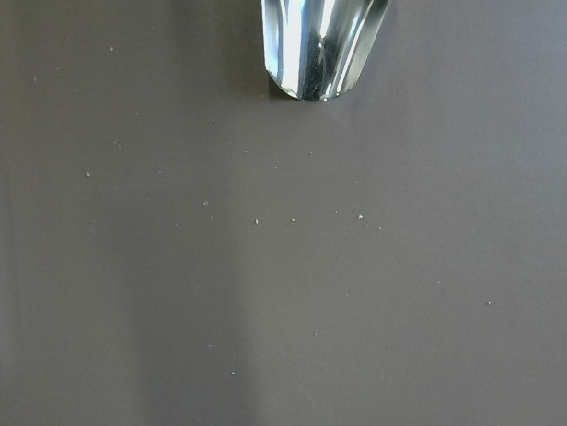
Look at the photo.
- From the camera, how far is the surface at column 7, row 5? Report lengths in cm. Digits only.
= 33.0
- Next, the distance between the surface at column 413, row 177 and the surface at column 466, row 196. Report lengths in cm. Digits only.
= 4.3
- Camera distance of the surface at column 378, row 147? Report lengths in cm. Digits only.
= 32.9
